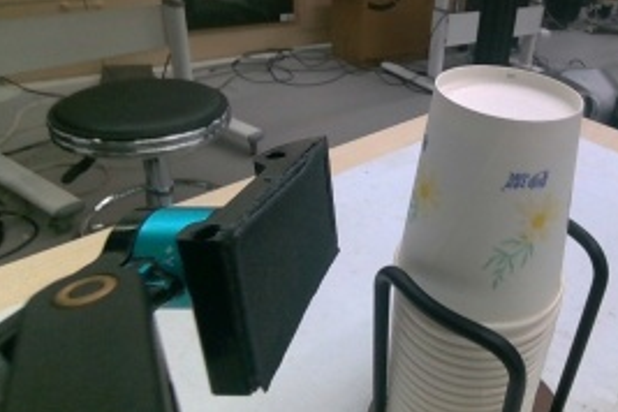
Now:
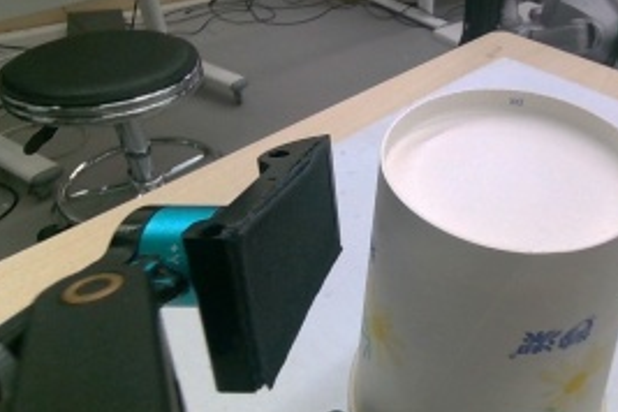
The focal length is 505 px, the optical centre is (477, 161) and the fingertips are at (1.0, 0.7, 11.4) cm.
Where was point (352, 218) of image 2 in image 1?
[354, 226]
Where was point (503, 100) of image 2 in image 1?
[503, 74]
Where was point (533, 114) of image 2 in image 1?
[519, 90]
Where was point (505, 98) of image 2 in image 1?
[504, 73]
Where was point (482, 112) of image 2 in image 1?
[490, 80]
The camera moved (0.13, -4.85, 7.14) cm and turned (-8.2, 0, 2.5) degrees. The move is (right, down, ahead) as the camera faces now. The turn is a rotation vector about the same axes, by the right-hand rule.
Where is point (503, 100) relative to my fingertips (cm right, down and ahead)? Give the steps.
Match in image 1: (503, 74)
Lens distortion: small
Corrected for the turn = (503, 74) rotated by (8.2, 0, -2.5) degrees = (498, -4)
Parallax in y = -4 - 100 = -104 px
Pixels from centre = -4 - 161 = -165 px
Depth = (focal length · move down - pixels from centre · move ahead) / parallax = (505 · (-4.85) - (-165) · 7.14) / (-104) = (-2449.25 - (-1178.1)) / (-104) = -1271.15 / (-104) = 12.2 cm
Right of the camera = (x - centre x) · depth / focal length = (503 - 477) · 12.2 / 505 = 0.6 cm
Down from the camera = (y - centre y) · depth / focal length = (100 - 161) · 12.2 / 505 = -1.5 cm
Offset = (right, down, depth) - fingertips = (0.6, -1.5, 12.2) - (1.0, 0.7, 11.4) = (-0.4, -2.2, 0.8) cm
Between the fingers? no
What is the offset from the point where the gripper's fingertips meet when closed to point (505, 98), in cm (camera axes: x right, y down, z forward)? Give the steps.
Match in image 1: (504, 73)
Lens distortion: small
Corrected for the turn = (504, 73) rotated by (8.2, 0, -2.5) degrees = (499, -5)
Parallax in y = -5 - 98 = -103 px
Pixels from centre = -5 - 161 = -166 px
Depth = (focal length · move down - pixels from centre · move ahead) / parallax = (505 · (-4.85) - (-166) · 7.14) / (-103) = (-2449.25 - (-1185.24)) / (-103) = -1264.01 / (-103) = 12.3 cm
Right of the camera = (x - centre x) · depth / focal length = (505 - 477) · 12.3 / 505 = 0.7 cm
Down from the camera = (y - centre y) · depth / focal length = (98 - 161) · 12.3 / 505 = -1.5 cm
Offset = (right, down, depth) - fingertips = (0.7, -1.5, 12.3) - (1.0, 0.7, 11.4) = (-0.3, -2.2, 0.9) cm
Between the fingers? no
